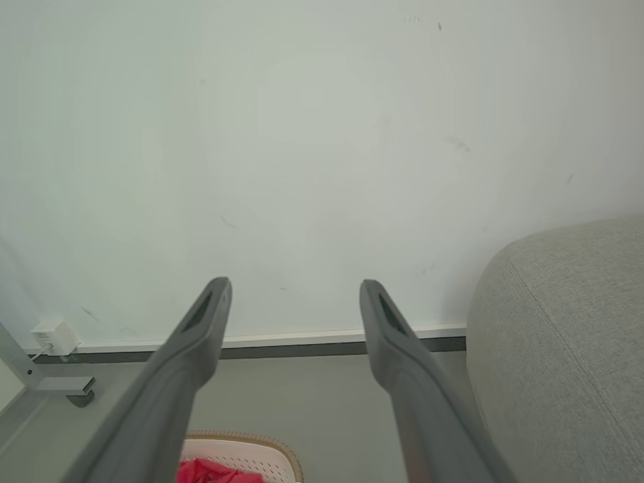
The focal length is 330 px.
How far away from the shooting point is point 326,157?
567mm

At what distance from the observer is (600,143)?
51.0 cm

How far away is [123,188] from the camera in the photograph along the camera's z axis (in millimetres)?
636

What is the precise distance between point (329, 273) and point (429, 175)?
26.1 cm

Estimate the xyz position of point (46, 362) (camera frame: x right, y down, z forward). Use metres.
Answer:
(-0.847, 0.370, 0.906)

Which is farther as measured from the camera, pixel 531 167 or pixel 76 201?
pixel 76 201

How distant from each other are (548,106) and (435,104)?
0.523 ft

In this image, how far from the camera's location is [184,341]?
0.256ft

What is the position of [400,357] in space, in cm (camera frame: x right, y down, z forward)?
(1.9, 2.8, 7.8)

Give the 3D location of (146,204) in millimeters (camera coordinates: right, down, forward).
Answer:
(-357, -75, 647)

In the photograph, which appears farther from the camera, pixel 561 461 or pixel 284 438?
pixel 284 438

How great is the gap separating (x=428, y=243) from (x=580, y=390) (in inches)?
14.74

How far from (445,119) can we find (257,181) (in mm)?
322

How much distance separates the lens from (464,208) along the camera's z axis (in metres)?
0.58

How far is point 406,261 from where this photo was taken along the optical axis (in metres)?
0.64

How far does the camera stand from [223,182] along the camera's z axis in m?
0.61

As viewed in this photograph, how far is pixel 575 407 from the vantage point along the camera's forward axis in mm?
255

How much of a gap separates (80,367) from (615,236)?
4.002 ft

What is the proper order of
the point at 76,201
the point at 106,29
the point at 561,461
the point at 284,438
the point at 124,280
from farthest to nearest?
the point at 124,280 > the point at 76,201 > the point at 284,438 > the point at 106,29 > the point at 561,461

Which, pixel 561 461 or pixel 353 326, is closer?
pixel 561 461

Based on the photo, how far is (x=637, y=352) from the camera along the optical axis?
0.828 feet

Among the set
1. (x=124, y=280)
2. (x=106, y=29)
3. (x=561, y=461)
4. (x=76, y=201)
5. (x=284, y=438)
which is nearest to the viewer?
(x=561, y=461)

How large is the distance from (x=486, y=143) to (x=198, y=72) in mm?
465
